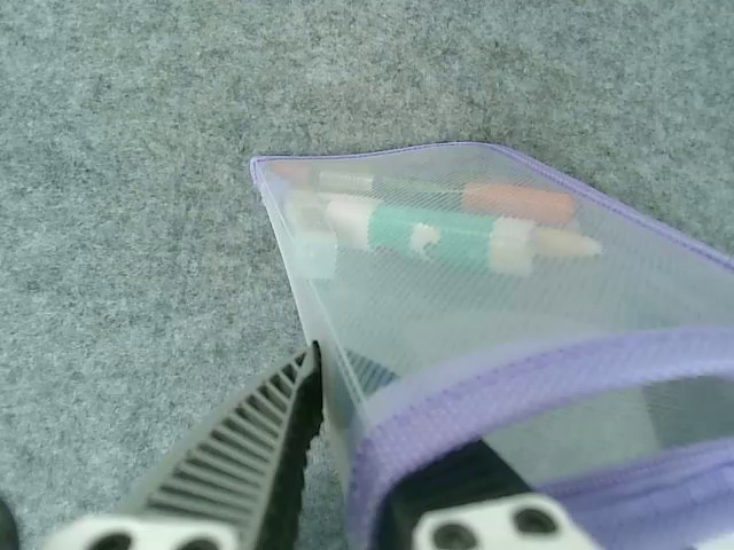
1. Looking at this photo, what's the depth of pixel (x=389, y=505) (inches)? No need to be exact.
3
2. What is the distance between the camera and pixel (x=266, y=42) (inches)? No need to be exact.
11
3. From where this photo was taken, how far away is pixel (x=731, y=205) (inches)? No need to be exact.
12
